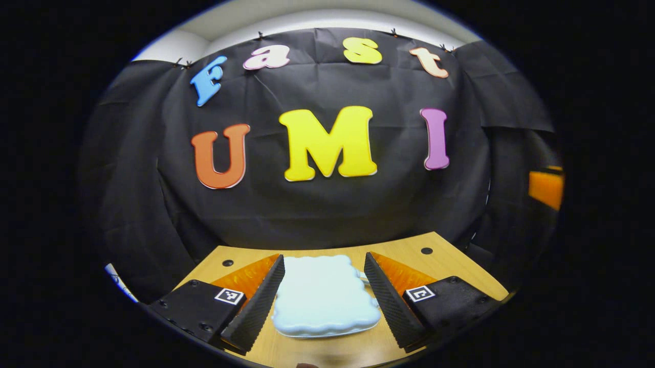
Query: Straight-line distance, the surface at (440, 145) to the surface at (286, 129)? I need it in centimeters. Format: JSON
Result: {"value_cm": 61.6}
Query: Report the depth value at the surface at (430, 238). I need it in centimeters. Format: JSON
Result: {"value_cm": 58.2}
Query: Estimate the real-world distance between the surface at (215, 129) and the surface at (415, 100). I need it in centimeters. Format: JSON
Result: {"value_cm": 84.2}
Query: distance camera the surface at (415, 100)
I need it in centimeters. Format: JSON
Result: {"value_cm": 51.3}
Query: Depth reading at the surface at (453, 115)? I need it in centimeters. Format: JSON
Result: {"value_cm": 51.0}
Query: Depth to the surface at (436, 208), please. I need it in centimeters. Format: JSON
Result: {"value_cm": 60.2}
